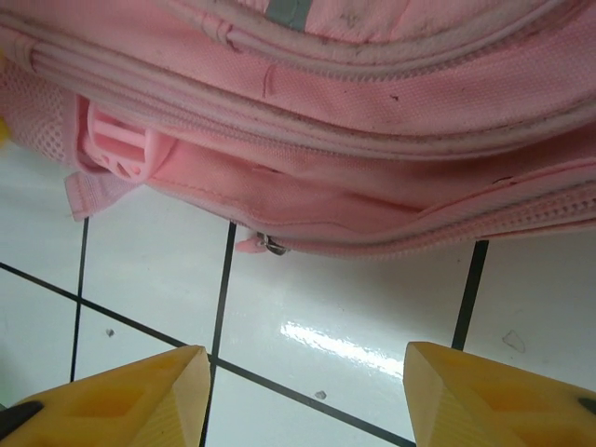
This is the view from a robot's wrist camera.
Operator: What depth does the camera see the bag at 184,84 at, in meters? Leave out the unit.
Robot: 0.113
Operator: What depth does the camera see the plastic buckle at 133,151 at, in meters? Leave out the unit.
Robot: 0.140
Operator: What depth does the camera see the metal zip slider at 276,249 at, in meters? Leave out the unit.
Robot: 0.154
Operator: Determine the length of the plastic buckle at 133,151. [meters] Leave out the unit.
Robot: 0.031
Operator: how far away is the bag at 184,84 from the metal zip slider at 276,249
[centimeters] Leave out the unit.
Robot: 7.2
